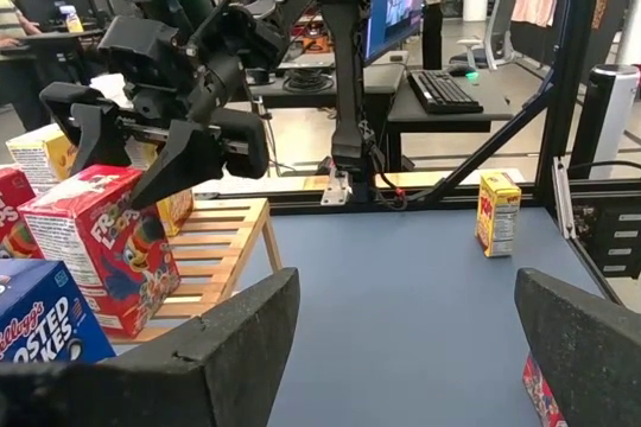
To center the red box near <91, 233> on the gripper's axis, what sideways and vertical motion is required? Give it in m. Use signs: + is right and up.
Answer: [-0.198, -0.041]
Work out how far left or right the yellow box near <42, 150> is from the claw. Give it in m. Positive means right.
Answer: -0.327
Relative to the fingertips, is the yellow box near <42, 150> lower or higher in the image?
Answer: Higher
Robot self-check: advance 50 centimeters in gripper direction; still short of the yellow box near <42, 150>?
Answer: No
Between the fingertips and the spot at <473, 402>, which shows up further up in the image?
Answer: The fingertips
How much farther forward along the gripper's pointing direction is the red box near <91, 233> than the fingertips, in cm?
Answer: 13.8
